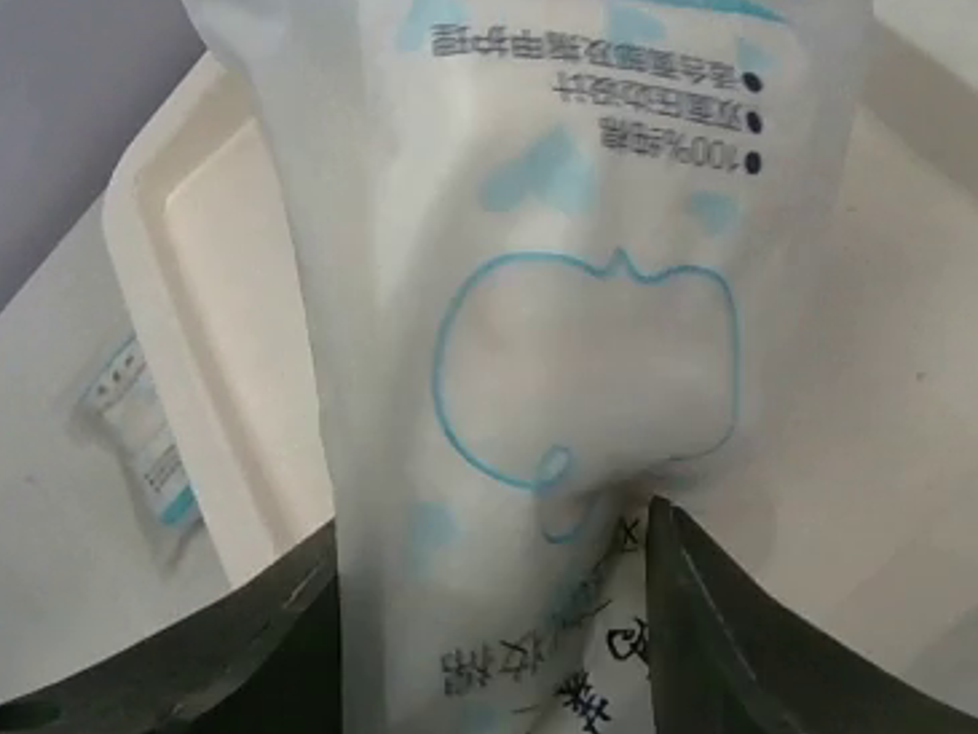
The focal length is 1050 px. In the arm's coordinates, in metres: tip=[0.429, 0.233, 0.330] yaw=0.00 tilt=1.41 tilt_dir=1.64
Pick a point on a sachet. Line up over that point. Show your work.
Sachet: at (564, 338)
Spot straight below the gripper: (519, 526)
Gap right in the picture ≈ 0.019 m
Gap up in the picture ≈ 0.011 m
Picture right, in the arm's axes = (cos(yaw), sin(yaw)) = (cos(0.00), sin(0.00)) = (1.000, 0.000)
Picture up, in the arm's axes = (-sin(yaw), cos(yaw)) = (0.000, 1.000)
Move = gap right * picture right + gap up * picture up = 0.019 * (1.000, 0.000) + 0.011 * (0.000, 1.000) = (0.019, 0.011) m
New position = tip + move = (0.429, 0.233) + (0.019, 0.011) = (0.448, 0.244) m
Distance to move = sqrt(0.019^2 + 0.011^2) = 0.022 m
Lined up before the move (within 0.02 m)? 0.022 >= 0.02, so no
